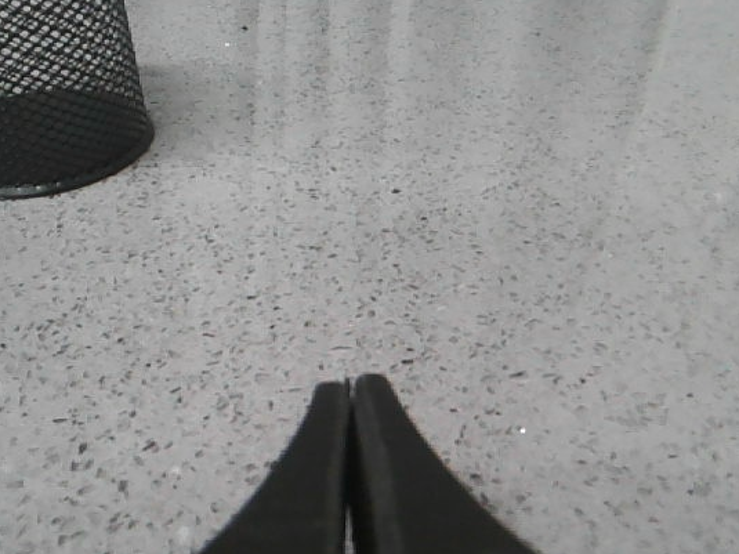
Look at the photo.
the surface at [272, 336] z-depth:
7.2 inches
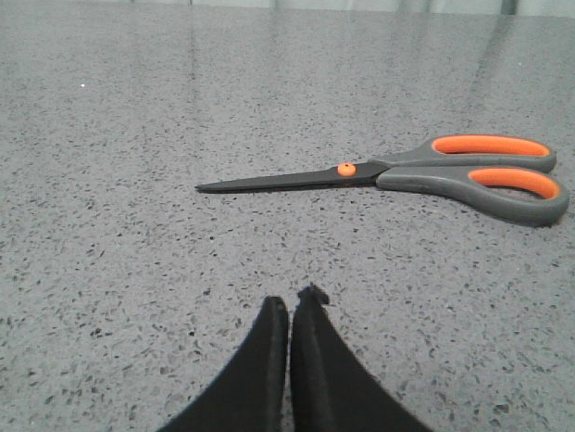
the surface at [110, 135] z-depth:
11.0 inches
